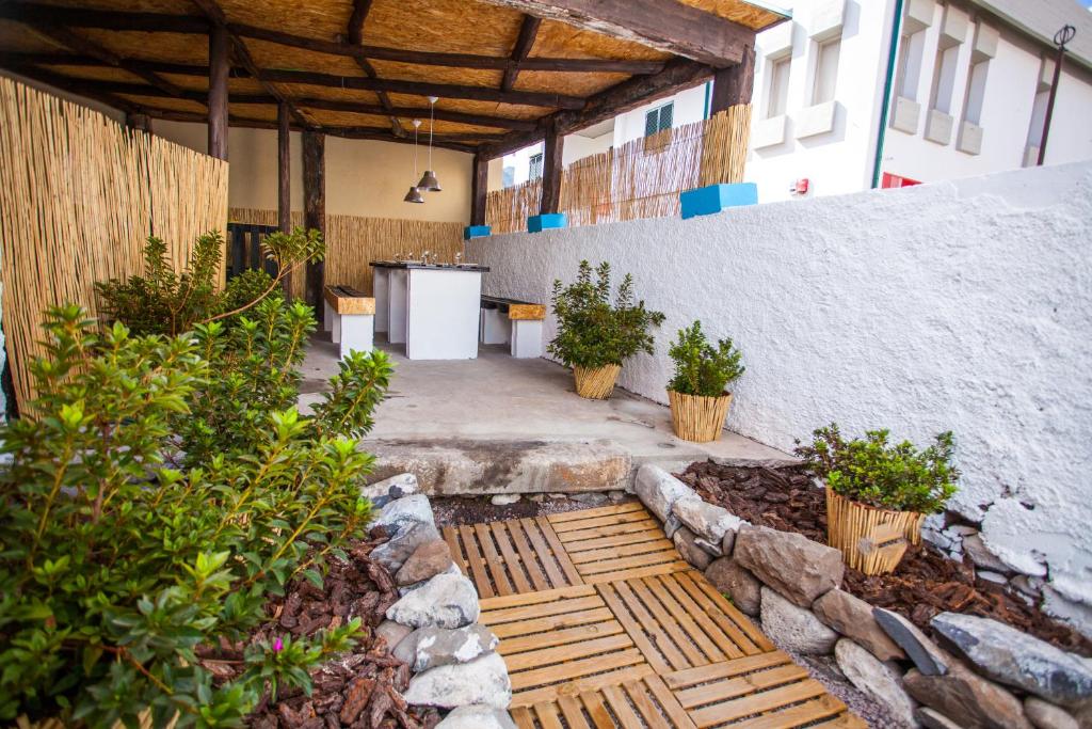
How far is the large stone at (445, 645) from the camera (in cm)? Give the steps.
Opposite edges: (394, 656), (493, 634)
True span ~ 32.0 cm
Span in the image = sqrt((493 - 394)**2 + (656 - 634)**2) = 101 px
Focal length ~ 560 px
Depth = focal length * true span / span in the image = 560 * 32.0 / 101 = 177.4 cm
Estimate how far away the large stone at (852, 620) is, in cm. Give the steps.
Opposite edges: (814, 601), (904, 658)
True span ~ 39.0 cm
Span in the image = sqrt((904 - 814)**2 + (658 - 601)**2) = 107 px
Depth = focal length * true span / span in the image = 560 * 39.0 / 107 = 204.1 cm
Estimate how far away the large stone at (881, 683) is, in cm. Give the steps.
Opposite edges: (834, 647), (919, 726)
True span ~ 41.0 cm
Span in the image = sqrt((919 - 834)**2 + (726 - 647)**2) = 116 px
Depth = focal length * true span / span in the image = 560 * 41.0 / 116 = 197.9 cm
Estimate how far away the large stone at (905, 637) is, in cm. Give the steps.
Opposite edges: (876, 606), (940, 675)
True span ~ 31.7 cm
Span in the image = sqrt((940 - 876)**2 + (675 - 606)**2) = 94 px
Depth = focal length * true span / span in the image = 560 * 31.7 / 94 = 188.9 cm
